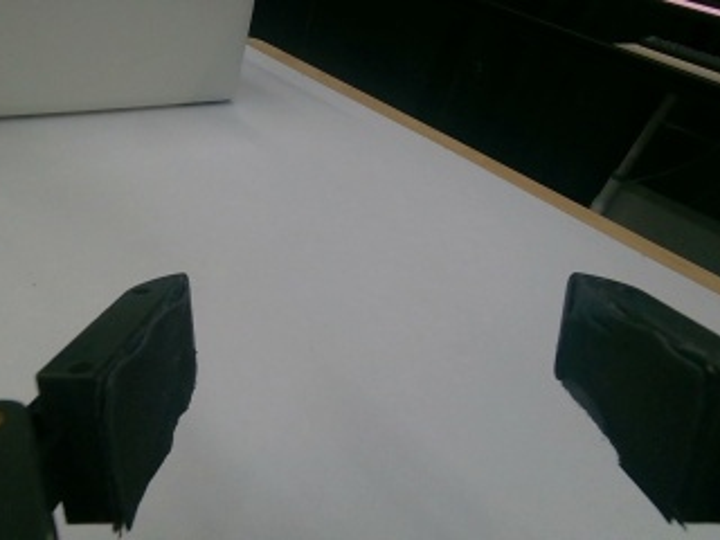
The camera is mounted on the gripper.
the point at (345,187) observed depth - 364mm
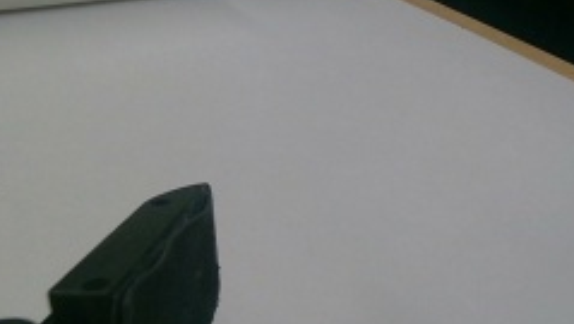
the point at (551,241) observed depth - 239mm
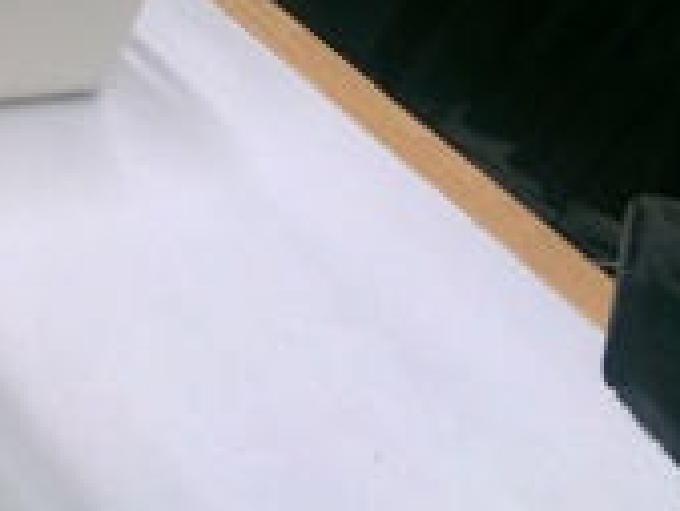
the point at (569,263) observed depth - 546mm
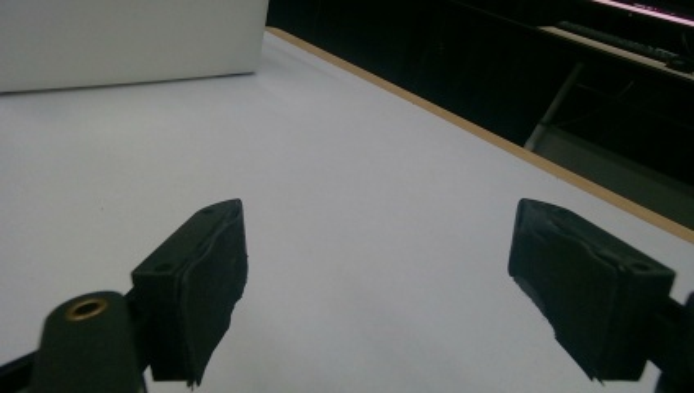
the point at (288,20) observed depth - 1535mm
